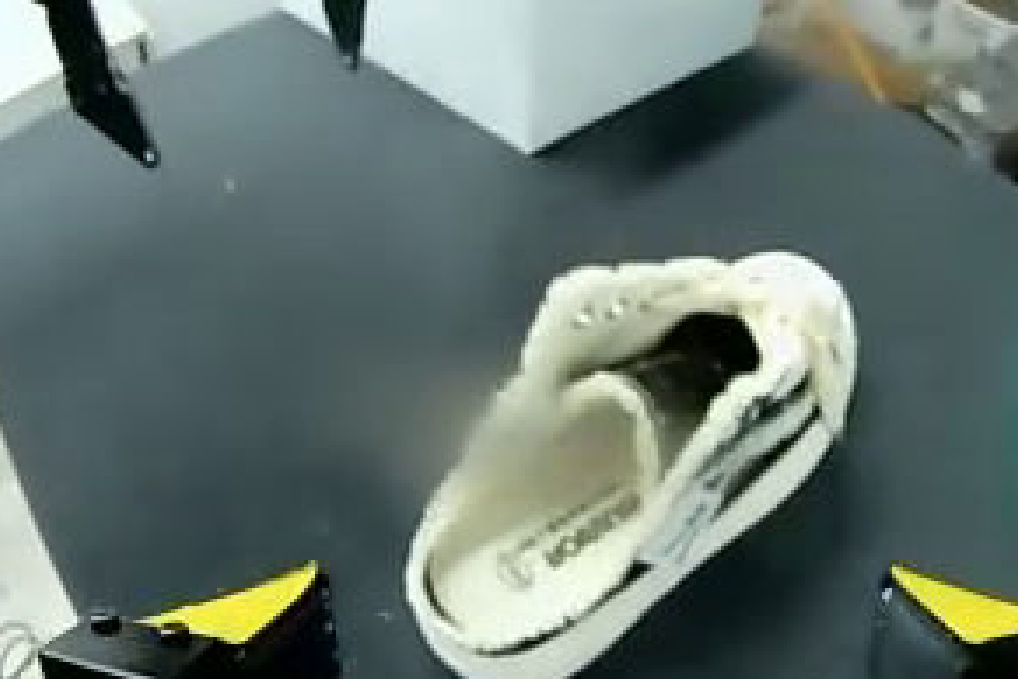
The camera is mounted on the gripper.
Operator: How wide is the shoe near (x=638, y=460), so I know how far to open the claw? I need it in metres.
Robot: 0.115 m wide.
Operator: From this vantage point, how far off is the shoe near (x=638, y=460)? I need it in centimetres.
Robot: Maybe 27.0 cm.
